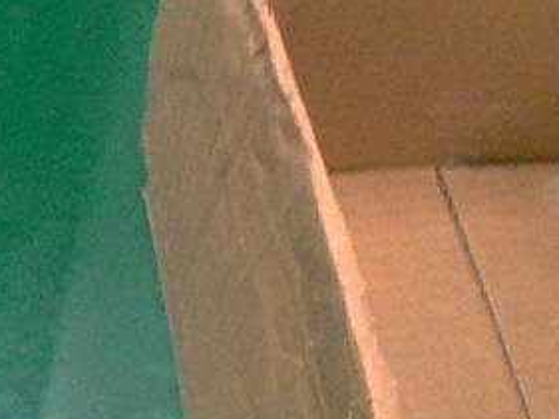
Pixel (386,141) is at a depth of 0.419 m.
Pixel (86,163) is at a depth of 0.408 m.
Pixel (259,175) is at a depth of 0.229 m.
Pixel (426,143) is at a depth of 0.423 m.
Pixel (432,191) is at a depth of 0.455 m.
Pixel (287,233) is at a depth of 0.208 m.
